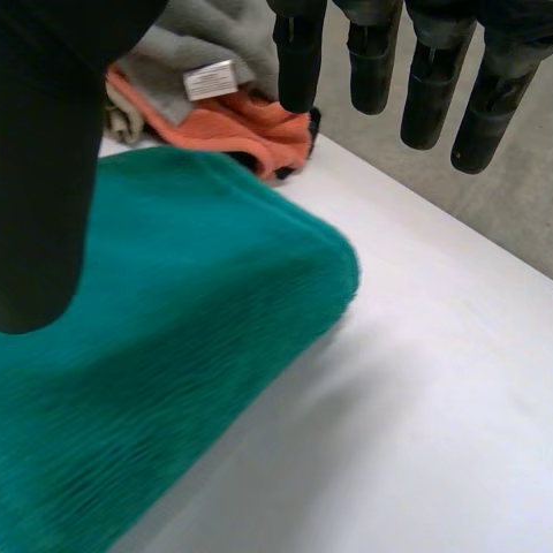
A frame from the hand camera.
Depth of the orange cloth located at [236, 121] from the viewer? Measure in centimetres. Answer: 47.3 centimetres
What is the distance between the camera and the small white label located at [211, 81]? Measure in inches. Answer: 16.8 inches
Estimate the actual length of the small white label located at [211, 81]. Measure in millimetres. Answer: 47 millimetres
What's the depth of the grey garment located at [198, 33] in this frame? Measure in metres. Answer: 0.417 metres
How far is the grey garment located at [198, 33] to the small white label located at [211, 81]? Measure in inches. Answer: 1.7 inches
